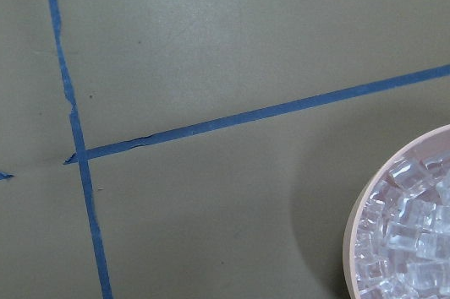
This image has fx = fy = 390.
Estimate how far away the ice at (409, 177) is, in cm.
33.8
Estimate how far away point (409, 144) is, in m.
0.275
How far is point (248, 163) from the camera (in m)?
0.379
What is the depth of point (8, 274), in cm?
38.9
